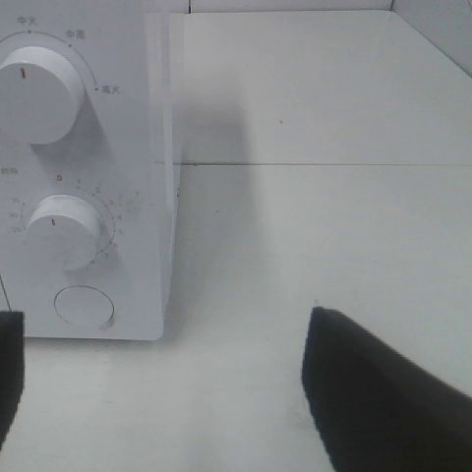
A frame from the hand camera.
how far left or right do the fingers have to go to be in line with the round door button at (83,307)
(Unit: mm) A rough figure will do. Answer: Left 45 millimetres.
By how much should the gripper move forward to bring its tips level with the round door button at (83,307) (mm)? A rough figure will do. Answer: 153 millimetres.
